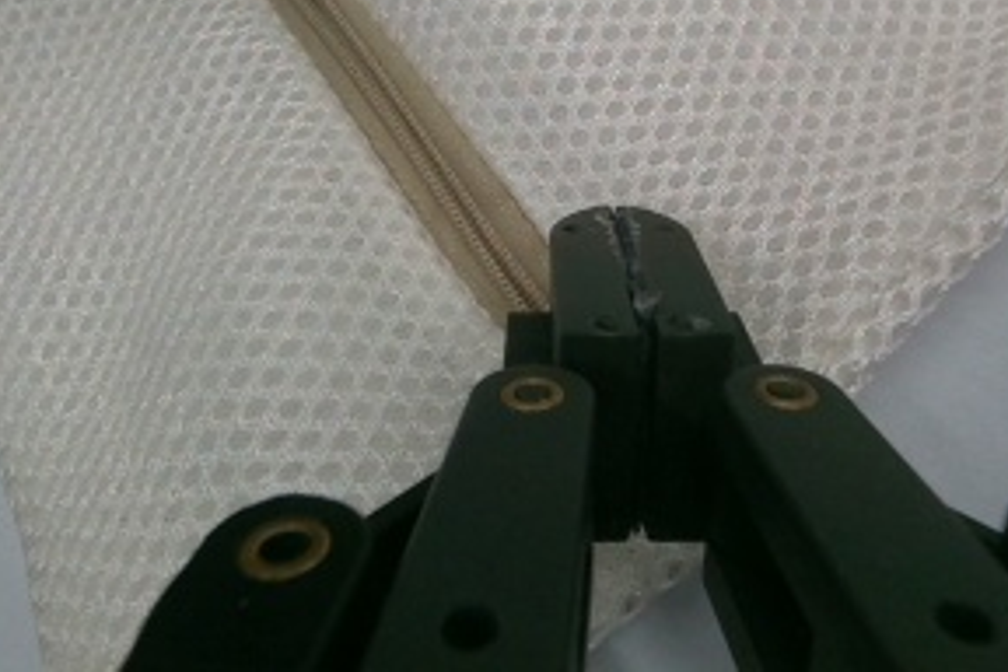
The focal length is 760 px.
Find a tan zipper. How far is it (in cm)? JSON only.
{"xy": [481, 225], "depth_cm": 9.9}
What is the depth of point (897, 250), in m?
0.091
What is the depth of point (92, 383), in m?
0.096
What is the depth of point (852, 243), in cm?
9.2
